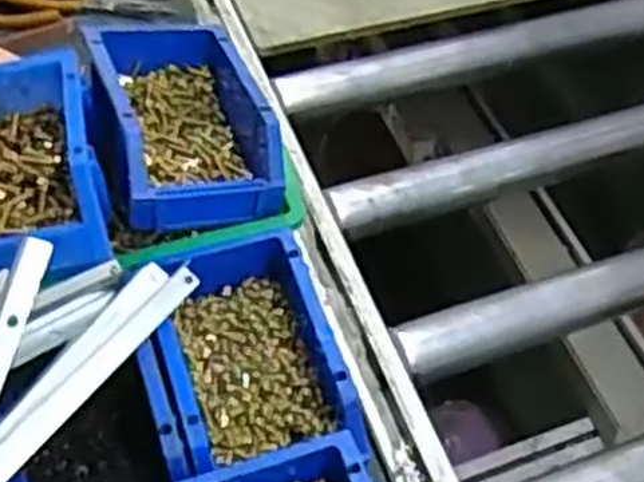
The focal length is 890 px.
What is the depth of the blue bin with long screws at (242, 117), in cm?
60.6
